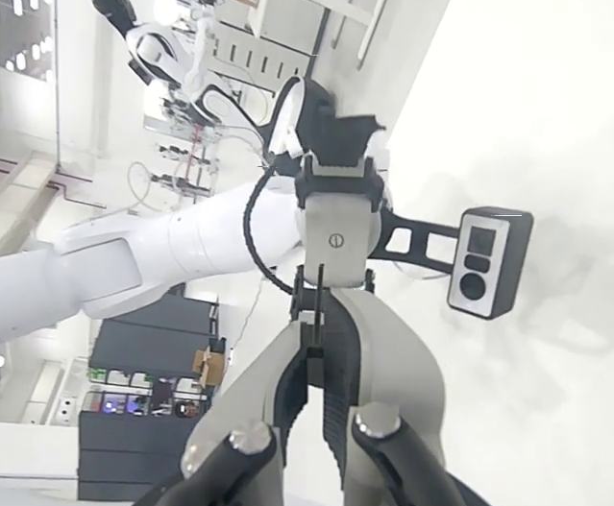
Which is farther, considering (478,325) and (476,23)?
(476,23)

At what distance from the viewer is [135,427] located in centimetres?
435.8

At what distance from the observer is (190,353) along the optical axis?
4.857m

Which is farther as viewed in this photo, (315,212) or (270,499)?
(315,212)

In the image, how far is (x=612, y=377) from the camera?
244 millimetres

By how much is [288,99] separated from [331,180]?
111.07 inches

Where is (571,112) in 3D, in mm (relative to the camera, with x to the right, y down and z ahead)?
(194, -99, 331)

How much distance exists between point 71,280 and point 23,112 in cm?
751.1

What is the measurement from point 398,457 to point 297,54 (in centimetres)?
377.0

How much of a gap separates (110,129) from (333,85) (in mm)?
4878

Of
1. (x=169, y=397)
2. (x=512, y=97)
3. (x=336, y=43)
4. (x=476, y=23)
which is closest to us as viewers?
(x=512, y=97)

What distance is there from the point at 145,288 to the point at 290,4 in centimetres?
333.9

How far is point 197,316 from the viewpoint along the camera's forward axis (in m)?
5.051

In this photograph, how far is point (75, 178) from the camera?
687.0cm

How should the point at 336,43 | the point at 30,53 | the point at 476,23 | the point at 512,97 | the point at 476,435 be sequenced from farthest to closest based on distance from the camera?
1. the point at 30,53
2. the point at 336,43
3. the point at 476,23
4. the point at 512,97
5. the point at 476,435

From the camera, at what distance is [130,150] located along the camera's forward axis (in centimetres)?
679.6

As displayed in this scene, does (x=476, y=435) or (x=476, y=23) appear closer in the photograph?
(x=476, y=435)

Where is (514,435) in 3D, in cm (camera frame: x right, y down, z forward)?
(15.1, 13.4, 29.1)

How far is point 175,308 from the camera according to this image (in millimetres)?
4986

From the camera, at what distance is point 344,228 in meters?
0.256

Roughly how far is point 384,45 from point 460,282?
2.471 meters

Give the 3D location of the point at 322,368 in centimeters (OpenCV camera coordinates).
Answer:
(0.4, 3.4, 11.8)

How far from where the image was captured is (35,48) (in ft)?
20.783
